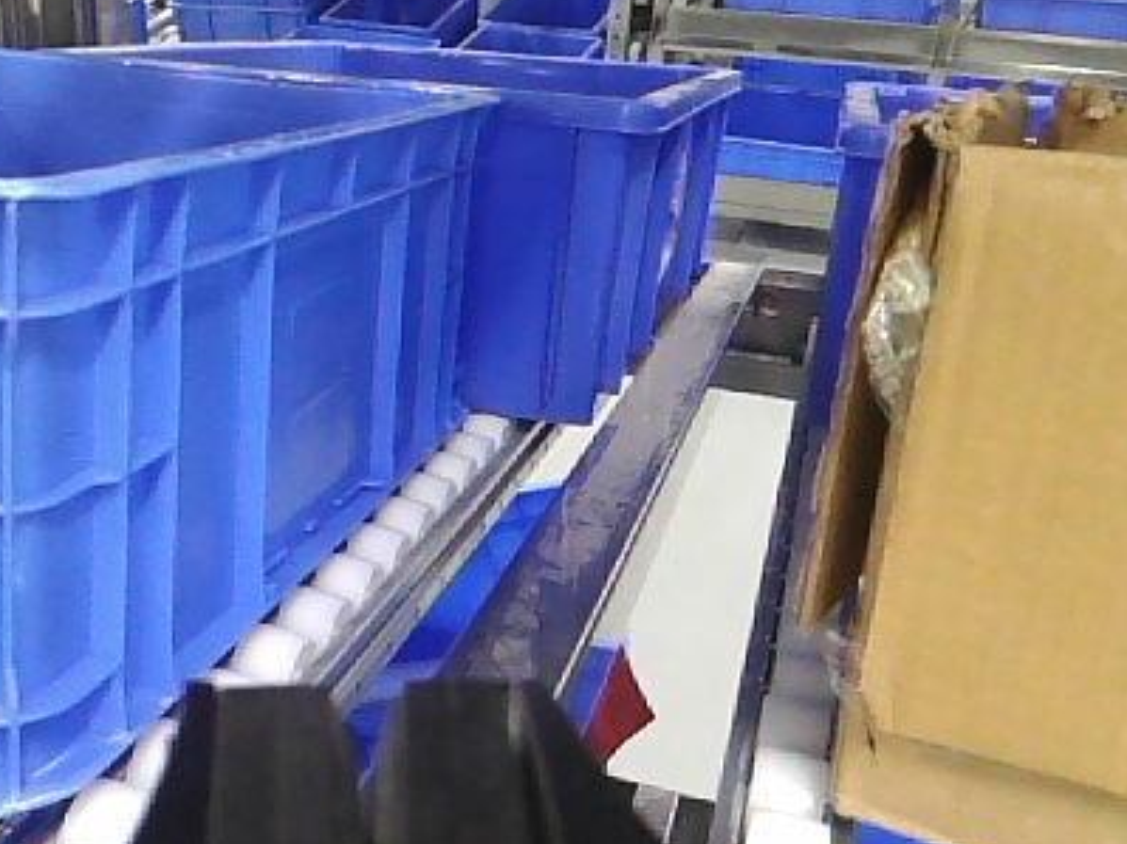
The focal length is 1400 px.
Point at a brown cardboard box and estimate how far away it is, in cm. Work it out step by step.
Pixel: (1052, 529)
Opposite edges: (1035, 151), (1035, 772)
Size in pixels = 772 - 151 = 621 px
Real size ≈ 15.8 cm
Depth = focal length × real size / size in pixels = 1400 × 15.8 / 621 = 35.6 cm
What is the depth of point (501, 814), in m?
0.096
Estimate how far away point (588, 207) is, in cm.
69.8
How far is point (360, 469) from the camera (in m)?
0.580
